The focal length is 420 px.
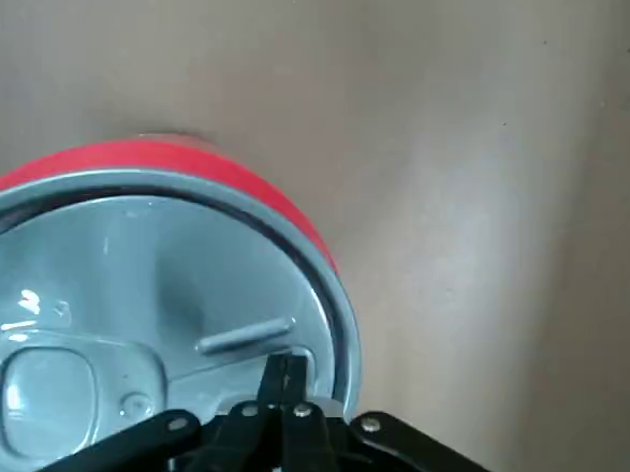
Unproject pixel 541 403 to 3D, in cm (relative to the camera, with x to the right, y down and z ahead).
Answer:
(28.0, 20.8, 51.0)

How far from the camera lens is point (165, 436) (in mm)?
97

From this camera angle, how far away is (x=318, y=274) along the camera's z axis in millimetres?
148

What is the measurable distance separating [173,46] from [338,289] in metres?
0.255

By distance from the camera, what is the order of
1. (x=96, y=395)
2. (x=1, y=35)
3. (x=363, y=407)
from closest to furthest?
(x=96, y=395) → (x=1, y=35) → (x=363, y=407)

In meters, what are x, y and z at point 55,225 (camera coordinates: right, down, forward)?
(-0.083, -0.003, 0.131)

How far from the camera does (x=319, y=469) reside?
7.8 cm

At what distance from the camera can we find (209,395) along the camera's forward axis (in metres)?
0.153

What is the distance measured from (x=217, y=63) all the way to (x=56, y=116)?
0.124 m

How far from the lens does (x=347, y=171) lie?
0.372 meters

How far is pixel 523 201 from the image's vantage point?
432 millimetres

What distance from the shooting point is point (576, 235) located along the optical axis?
18.23 inches

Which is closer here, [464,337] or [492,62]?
[492,62]

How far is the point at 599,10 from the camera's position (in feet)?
1.331

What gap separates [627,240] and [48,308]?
0.574 meters

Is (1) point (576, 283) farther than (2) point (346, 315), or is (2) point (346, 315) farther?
(1) point (576, 283)

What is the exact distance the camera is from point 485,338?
461 millimetres

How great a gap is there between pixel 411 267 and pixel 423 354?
101mm

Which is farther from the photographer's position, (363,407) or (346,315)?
(363,407)

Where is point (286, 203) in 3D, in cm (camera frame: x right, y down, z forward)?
(-1.0, -1.2, 15.0)

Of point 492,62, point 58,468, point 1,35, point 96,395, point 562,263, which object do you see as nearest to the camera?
point 58,468

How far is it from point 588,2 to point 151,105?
1.356 feet

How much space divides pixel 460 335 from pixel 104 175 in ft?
1.359
